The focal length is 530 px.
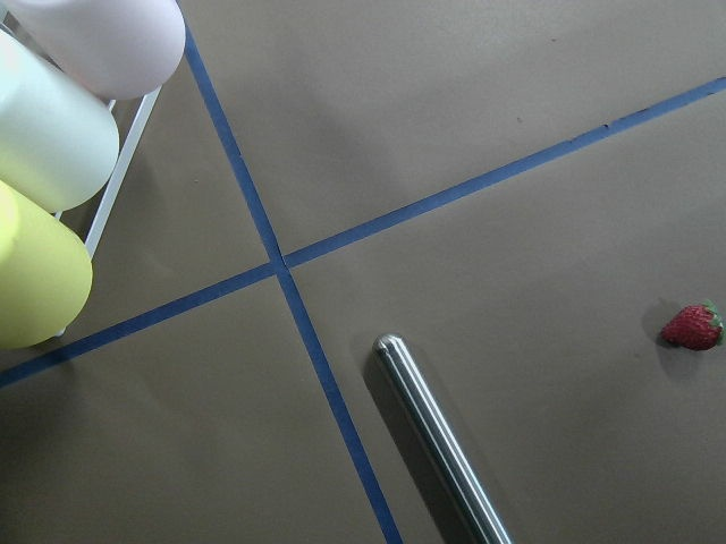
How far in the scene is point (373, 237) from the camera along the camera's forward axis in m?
0.377

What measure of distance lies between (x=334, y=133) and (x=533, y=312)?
19.4cm

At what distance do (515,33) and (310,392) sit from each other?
312 millimetres

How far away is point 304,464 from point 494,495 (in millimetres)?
129

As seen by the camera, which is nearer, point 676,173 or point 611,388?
point 611,388

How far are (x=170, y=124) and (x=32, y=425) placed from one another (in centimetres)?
22.7

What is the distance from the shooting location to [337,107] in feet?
1.282

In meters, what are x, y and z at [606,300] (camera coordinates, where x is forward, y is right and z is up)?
(0.378, 0.175, -0.019)

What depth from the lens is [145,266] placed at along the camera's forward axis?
36.7 cm

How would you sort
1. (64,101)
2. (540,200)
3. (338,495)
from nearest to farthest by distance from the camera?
(64,101)
(338,495)
(540,200)

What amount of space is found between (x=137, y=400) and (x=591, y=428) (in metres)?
0.310

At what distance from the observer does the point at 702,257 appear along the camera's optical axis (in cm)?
38.6

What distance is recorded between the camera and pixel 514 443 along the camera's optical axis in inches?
14.16

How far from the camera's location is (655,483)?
1.180 feet

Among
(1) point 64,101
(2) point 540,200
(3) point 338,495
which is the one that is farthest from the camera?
(2) point 540,200

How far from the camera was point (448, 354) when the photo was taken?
367mm

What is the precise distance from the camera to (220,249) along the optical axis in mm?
371

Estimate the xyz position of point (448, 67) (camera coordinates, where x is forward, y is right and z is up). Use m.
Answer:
(0.400, 0.065, 0.157)

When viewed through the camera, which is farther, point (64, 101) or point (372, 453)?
point (372, 453)

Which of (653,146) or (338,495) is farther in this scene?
(653,146)

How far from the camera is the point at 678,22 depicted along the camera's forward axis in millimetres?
414

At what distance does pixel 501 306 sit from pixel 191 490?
0.802 ft

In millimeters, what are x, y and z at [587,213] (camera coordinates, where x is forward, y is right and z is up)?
(387, 165, 45)
